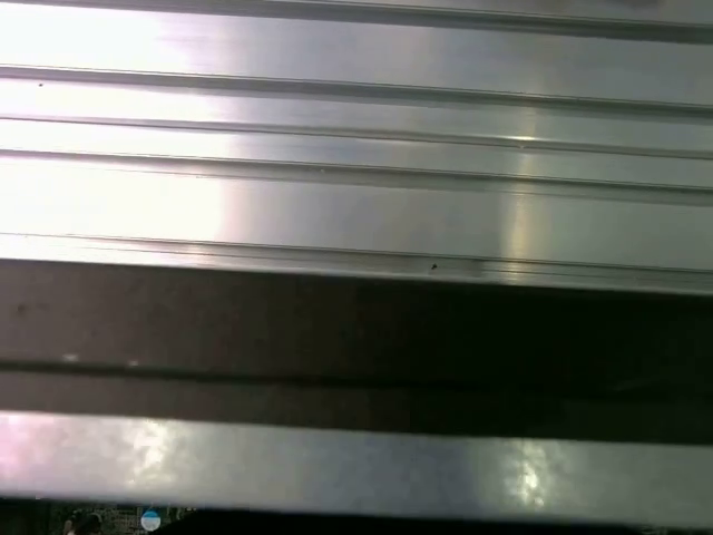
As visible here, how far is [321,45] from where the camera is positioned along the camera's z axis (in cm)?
19.8

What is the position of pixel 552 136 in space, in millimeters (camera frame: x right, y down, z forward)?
(88, -61, 197)

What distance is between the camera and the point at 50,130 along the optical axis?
0.199 meters

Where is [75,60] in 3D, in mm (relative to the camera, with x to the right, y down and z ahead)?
(-128, -97, 199)

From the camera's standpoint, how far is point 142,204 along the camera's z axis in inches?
8.10

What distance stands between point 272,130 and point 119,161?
73mm

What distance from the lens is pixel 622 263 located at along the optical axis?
204 millimetres

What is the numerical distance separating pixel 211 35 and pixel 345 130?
0.075 m

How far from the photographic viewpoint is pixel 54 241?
0.674ft

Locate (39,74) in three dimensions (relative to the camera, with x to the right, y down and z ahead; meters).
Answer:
(-0.144, -0.091, 0.200)

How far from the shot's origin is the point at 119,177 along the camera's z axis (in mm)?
205

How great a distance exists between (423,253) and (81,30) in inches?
7.35

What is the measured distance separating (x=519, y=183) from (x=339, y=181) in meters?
0.084

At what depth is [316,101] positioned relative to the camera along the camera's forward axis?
0.648 ft

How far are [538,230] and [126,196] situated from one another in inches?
7.61

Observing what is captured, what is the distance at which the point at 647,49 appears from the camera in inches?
7.76

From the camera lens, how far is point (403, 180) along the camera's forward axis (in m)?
0.205

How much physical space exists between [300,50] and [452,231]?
108mm
